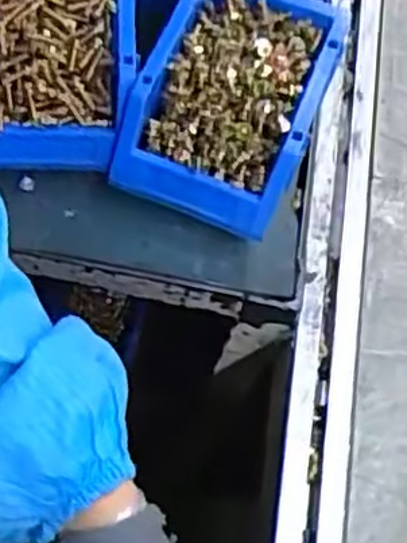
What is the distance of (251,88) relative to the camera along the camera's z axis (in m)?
0.522

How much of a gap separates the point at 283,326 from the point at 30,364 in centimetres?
20.7

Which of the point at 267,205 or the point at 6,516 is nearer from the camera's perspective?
the point at 6,516

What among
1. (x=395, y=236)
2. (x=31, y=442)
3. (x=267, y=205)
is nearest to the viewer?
(x=31, y=442)

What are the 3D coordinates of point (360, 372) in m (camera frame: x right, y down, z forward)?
(0.100, 0.064, 0.542)

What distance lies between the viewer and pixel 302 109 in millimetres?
508

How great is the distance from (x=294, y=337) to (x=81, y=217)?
159 millimetres

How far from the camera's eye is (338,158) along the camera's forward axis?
60.4 cm

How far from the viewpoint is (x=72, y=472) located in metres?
0.399

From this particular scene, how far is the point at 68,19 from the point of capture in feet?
1.706

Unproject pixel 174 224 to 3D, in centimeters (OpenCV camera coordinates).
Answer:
(-1.9, -3.1, 54.3)

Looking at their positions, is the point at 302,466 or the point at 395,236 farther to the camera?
the point at 395,236

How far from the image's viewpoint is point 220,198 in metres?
0.516

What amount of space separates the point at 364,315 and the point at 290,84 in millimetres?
158

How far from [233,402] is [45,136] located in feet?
1.006

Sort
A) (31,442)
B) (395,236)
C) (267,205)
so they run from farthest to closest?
(395,236) → (267,205) → (31,442)

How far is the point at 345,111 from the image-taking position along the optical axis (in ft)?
2.027

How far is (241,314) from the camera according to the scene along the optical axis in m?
0.547

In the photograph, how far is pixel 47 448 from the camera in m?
0.393

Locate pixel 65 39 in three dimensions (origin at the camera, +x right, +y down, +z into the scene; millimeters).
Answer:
(-86, -144, 517)

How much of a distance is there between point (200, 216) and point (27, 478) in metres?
0.203

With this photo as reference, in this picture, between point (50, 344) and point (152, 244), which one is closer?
point (50, 344)

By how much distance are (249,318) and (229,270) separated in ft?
0.131
